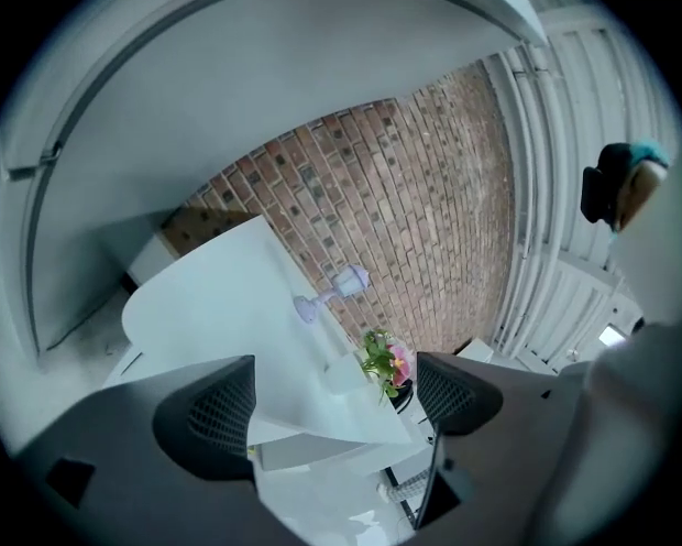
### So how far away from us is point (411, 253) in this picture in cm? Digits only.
85.2

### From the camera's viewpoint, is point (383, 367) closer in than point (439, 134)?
Yes.

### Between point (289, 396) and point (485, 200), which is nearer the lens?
point (289, 396)

